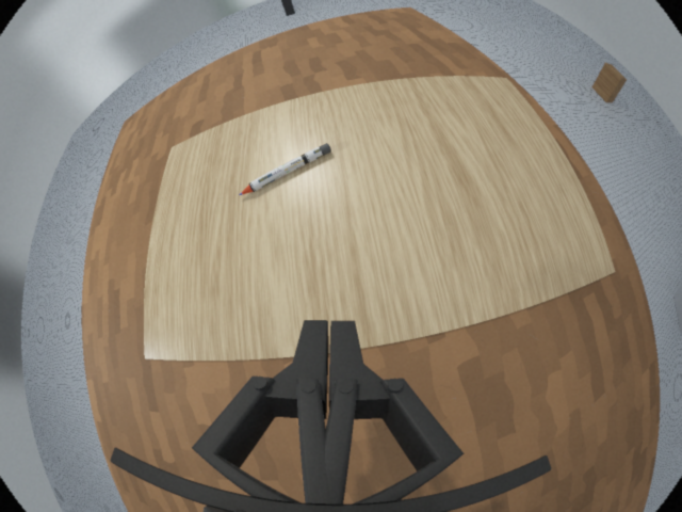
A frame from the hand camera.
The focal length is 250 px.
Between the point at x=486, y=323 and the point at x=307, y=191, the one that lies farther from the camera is the point at x=307, y=191.
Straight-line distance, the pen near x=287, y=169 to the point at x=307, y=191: 2.7 centimeters.
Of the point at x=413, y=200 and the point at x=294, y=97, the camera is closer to the point at x=413, y=200.
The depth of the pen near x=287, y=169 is 19.6 centimeters.
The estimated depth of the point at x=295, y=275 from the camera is 17.4 centimeters.
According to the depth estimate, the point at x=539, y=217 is 15.7 centimeters from the camera.
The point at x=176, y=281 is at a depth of 19.0 centimeters.
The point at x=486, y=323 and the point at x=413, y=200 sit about 10.2 centimeters from each other.
